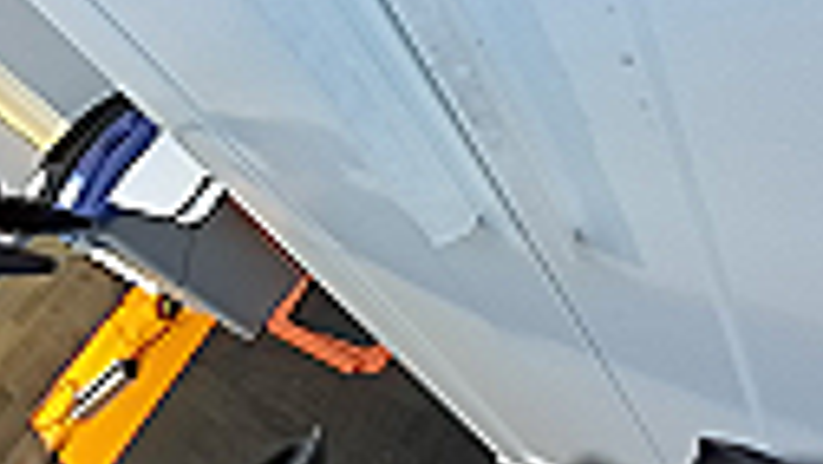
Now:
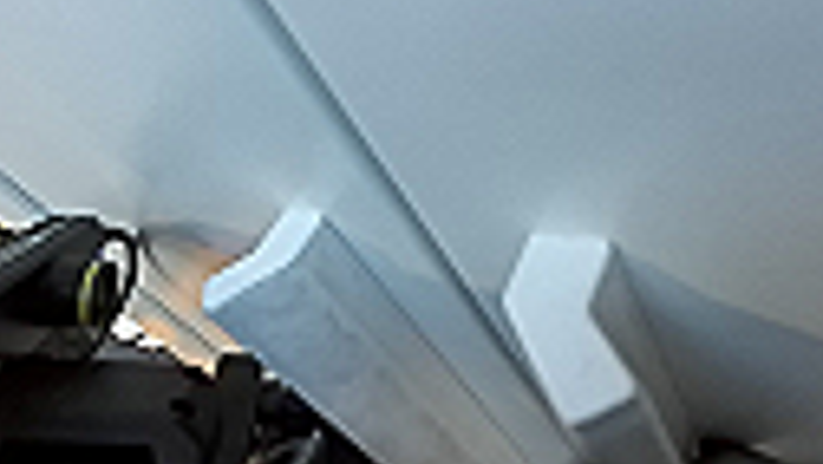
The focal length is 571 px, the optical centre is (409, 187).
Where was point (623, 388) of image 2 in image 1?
out of view
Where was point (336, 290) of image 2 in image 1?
out of view
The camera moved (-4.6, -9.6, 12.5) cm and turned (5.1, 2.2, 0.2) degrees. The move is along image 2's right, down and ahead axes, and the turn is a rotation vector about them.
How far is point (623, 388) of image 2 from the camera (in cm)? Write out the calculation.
Same point in image 1: out of view, so can't triangulate
Depth ≈ 7.6 cm
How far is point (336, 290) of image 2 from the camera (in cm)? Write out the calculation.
Same point in image 1: out of view, so can't triangulate
Depth ≈ 13.8 cm
